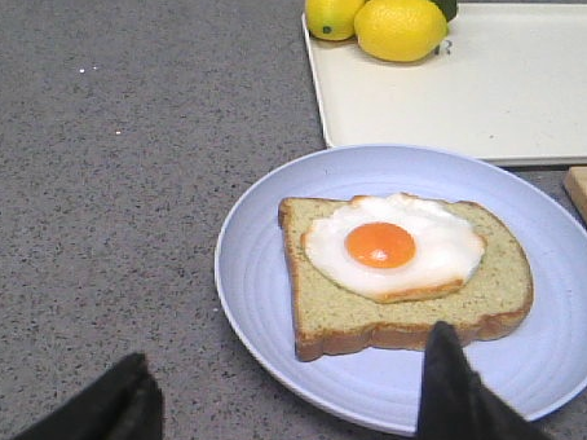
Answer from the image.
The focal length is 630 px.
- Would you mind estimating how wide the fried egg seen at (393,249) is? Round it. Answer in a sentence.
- From the image, the width of the fried egg seen at (393,249) is estimated at 11 cm.
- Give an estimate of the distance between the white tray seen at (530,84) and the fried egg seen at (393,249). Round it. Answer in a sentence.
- The 3D distance between the white tray seen at (530,84) and the fried egg seen at (393,249) comes to 30 cm.
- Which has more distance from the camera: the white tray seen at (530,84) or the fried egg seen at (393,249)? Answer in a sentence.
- Ranking the fried egg seen at (393,249) and the white tray seen at (530,84) by depth, the farther comes out as the white tray.
